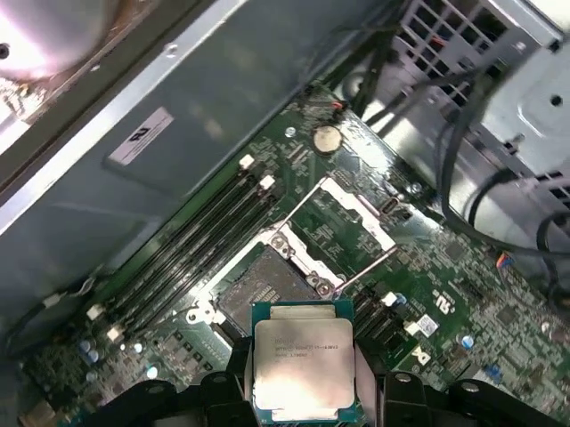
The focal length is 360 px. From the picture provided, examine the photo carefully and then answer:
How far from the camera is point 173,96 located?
146mm

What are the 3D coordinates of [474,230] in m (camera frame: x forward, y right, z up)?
(0.247, 0.135, -0.009)

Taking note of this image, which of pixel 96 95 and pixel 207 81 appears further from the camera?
pixel 207 81

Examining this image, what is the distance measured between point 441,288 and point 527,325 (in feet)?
0.218

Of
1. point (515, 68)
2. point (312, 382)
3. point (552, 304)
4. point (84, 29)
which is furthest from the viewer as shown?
point (84, 29)

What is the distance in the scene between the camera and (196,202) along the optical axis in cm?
26.2

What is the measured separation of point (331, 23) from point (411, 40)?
7.4cm

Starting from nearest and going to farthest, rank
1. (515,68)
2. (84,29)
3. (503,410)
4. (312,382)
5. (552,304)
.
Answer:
(503,410) < (312,382) < (515,68) < (552,304) < (84,29)

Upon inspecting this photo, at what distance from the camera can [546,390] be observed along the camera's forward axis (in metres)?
0.247

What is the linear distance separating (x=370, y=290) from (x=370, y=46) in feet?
0.626

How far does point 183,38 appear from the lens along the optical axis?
114 millimetres

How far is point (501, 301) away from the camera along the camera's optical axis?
252mm

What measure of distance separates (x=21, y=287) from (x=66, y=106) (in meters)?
0.118

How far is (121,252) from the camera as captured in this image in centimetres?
25.1

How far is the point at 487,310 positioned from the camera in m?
0.251

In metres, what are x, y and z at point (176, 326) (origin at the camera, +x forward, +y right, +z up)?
(0.255, -0.077, -0.079)

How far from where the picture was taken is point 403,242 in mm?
256

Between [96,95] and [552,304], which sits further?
[552,304]

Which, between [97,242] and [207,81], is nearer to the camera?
[207,81]

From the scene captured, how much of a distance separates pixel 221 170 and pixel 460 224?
0.576 feet

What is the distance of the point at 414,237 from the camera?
256 millimetres

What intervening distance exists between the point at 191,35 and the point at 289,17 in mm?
71

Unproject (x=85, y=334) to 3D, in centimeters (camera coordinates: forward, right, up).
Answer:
(25.5, -14.4, -8.5)
